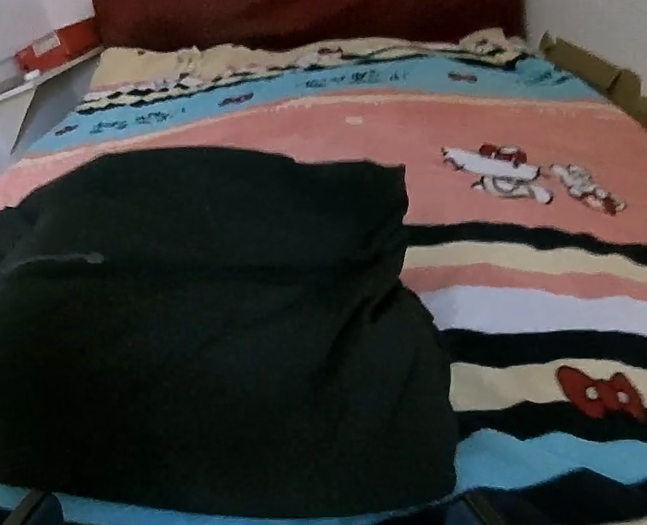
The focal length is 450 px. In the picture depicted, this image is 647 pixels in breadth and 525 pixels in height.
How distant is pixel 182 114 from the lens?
1.013 meters

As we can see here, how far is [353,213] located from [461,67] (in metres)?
0.951

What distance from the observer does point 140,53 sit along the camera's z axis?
4.470 feet

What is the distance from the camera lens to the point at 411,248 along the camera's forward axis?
0.471 m

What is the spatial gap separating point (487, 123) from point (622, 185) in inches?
11.20

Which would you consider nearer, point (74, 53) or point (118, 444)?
point (118, 444)

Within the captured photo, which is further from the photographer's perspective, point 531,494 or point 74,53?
point 74,53

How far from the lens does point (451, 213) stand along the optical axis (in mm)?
525

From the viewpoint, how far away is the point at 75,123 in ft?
3.689

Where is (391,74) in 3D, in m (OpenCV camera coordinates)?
(0.178, -0.470, 1.047)

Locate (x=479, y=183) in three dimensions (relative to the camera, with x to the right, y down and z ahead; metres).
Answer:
(0.210, -0.113, 0.584)

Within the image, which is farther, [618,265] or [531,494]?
[618,265]

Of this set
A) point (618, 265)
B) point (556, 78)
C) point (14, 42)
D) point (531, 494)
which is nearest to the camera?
point (531, 494)

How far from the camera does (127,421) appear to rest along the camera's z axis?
0.225m

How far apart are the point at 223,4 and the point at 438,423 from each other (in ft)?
4.919

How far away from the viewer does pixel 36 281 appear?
0.827ft

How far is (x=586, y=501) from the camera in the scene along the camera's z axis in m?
0.195

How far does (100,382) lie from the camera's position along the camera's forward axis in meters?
0.228

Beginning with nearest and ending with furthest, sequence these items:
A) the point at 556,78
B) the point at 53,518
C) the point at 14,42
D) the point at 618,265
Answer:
the point at 53,518
the point at 618,265
the point at 556,78
the point at 14,42

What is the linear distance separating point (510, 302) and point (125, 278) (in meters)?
0.318

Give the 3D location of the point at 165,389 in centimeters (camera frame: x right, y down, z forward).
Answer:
(-8.6, 6.8, 23.1)

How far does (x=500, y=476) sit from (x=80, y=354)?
0.833ft

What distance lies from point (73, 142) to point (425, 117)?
2.672ft
